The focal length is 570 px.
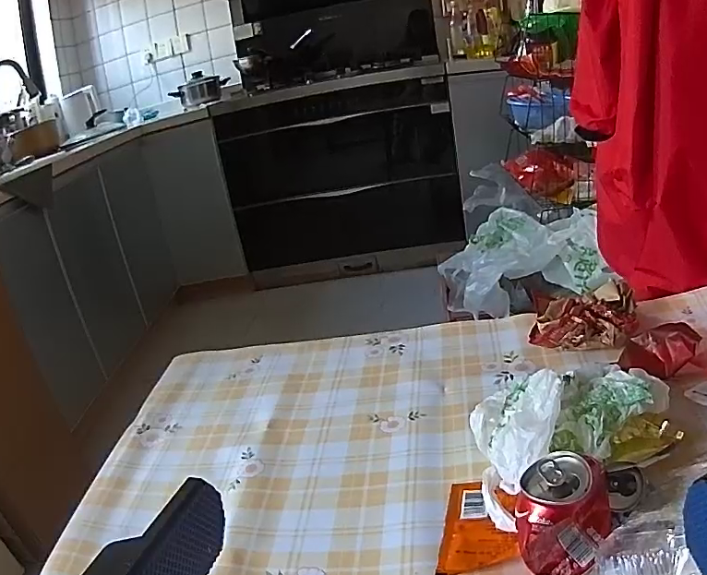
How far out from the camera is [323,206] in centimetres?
219.8

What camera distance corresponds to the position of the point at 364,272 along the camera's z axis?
2290mm

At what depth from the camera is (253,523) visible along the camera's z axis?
52.1cm

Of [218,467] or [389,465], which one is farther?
[218,467]

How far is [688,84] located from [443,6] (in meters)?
1.900

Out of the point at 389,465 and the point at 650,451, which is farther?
the point at 389,465

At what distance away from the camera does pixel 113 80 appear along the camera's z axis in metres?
2.581

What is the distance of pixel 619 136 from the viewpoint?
2.253 feet

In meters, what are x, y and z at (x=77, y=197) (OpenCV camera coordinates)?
(-0.898, -0.293, 1.664)

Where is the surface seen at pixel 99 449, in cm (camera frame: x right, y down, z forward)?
(-75.8, 45.2, 149.8)

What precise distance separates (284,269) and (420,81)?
91.7cm

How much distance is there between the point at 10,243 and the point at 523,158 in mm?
1485

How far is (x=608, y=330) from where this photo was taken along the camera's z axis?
62.9 centimetres

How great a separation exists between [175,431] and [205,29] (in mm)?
2306

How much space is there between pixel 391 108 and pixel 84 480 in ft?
5.203

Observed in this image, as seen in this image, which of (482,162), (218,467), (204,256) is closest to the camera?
(218,467)

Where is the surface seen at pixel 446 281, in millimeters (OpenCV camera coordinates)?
(256, -16, 1559)

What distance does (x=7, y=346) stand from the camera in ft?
3.785

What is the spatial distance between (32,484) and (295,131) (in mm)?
1495

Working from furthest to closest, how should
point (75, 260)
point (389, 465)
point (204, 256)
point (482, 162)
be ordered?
point (204, 256) > point (482, 162) > point (75, 260) > point (389, 465)

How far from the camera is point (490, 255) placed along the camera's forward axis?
1.417 metres

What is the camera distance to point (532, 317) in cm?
78.0
